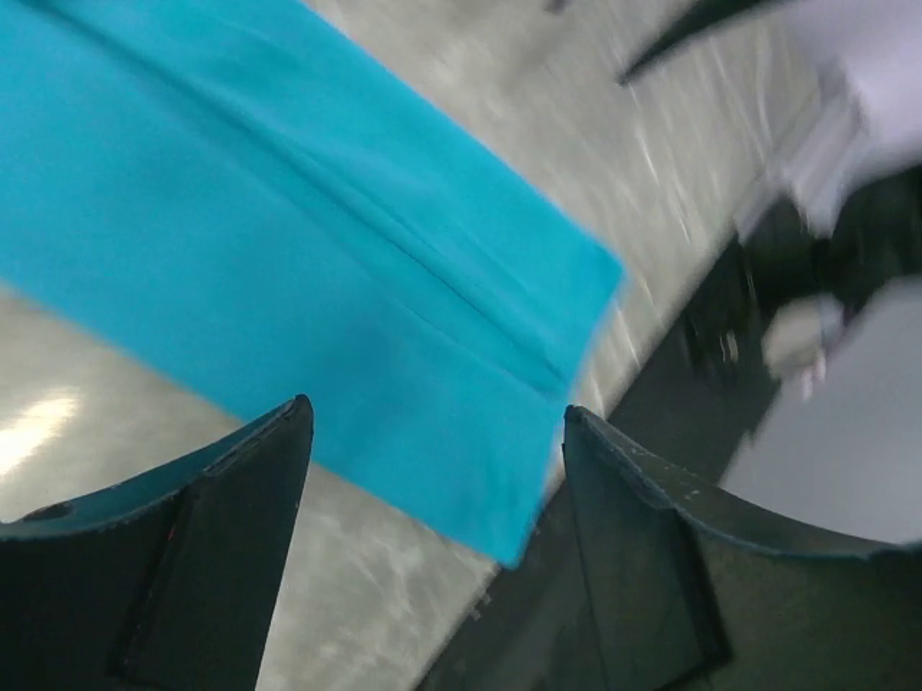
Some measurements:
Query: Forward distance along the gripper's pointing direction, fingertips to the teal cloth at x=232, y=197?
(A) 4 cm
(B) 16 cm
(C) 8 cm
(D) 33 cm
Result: (B)
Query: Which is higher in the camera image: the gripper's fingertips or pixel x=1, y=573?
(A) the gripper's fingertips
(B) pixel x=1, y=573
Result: (A)
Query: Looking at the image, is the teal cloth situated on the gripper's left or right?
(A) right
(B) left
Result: (B)
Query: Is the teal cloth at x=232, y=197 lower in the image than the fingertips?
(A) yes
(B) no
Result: (B)
